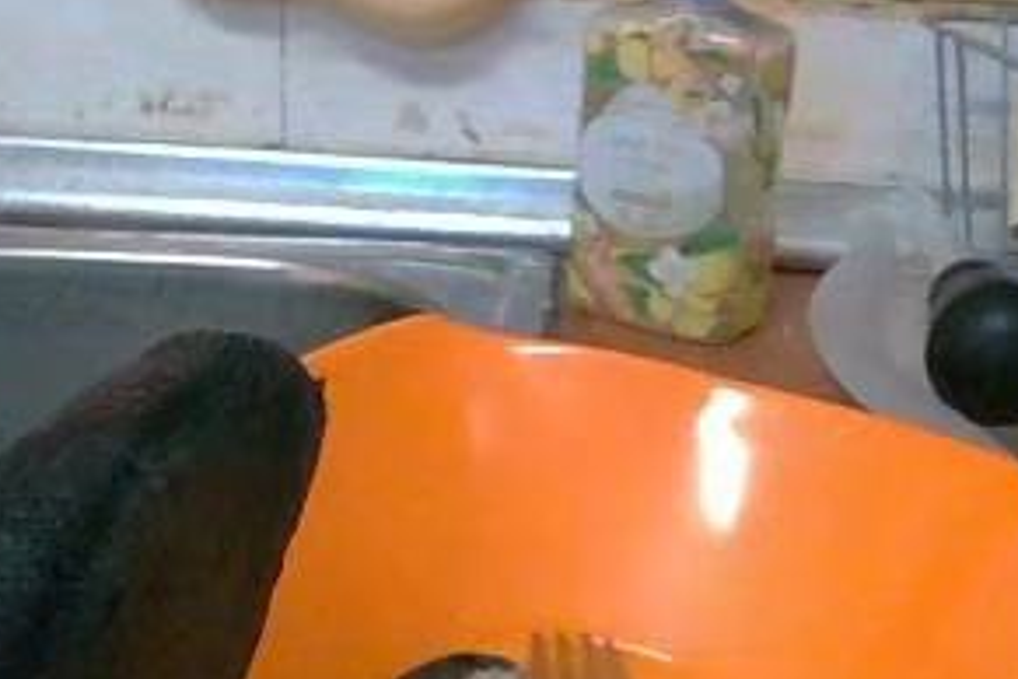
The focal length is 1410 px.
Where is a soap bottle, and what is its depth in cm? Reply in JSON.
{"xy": [690, 75], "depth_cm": 51.2}
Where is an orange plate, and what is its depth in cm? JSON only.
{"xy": [855, 617], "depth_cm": 30.1}
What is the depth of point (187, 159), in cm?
64.6
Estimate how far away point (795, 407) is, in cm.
33.7
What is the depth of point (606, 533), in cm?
33.2
